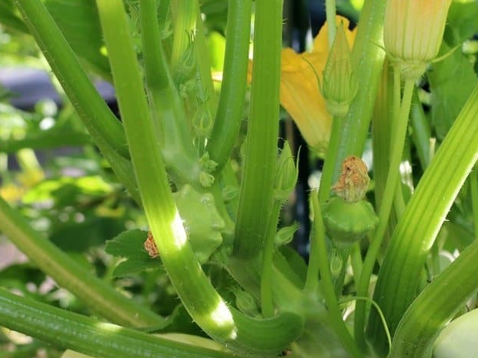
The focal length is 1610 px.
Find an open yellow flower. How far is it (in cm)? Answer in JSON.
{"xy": [309, 86], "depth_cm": 110.5}
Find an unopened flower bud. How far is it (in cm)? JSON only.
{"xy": [338, 77], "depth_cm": 101.2}
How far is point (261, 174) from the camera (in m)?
1.006
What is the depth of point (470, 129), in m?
0.981
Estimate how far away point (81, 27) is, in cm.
131.1
